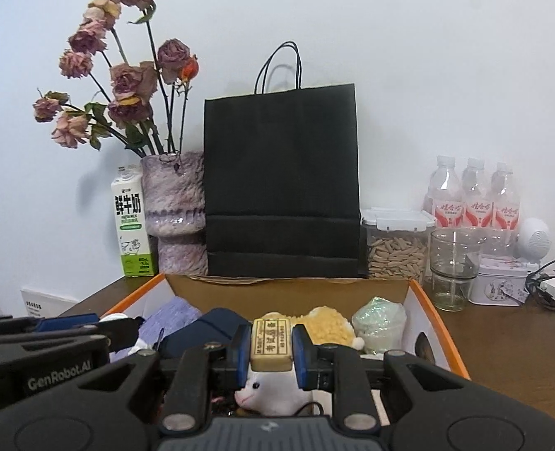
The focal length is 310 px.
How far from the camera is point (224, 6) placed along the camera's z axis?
0.536 meters

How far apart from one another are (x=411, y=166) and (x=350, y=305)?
0.306m

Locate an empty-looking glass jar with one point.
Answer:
[455,268]

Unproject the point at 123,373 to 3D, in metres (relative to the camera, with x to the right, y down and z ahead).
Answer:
(-0.044, 0.041, 0.072)

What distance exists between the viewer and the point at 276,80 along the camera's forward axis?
1.811ft

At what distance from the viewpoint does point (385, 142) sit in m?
0.528

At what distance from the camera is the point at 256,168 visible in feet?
1.595

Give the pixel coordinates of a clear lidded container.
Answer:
[397,246]

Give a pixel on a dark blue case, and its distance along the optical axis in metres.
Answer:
[208,326], 0.285 metres

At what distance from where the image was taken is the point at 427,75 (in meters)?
0.478

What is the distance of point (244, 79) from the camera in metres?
0.564

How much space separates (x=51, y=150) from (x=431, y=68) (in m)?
1.009

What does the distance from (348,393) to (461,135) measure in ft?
1.878

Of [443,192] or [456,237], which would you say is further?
[443,192]

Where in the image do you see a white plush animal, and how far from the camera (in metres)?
(271, 393), 0.215 metres

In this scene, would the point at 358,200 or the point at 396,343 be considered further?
the point at 358,200

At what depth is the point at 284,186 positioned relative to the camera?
47.9 centimetres

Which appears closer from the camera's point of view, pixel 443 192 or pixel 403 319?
pixel 403 319

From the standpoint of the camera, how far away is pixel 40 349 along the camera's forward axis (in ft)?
0.283

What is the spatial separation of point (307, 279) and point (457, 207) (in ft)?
0.989

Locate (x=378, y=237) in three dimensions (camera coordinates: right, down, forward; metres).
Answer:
(0.155, 0.016, 0.456)
